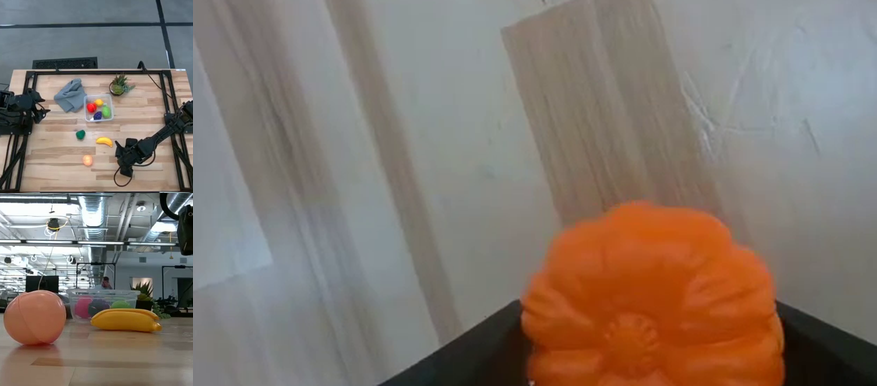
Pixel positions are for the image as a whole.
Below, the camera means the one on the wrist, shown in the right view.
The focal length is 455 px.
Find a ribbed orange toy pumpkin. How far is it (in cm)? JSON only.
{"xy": [637, 330], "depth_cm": 8.2}
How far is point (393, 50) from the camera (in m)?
0.119
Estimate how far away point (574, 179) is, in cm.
11.5
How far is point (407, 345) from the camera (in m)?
0.129
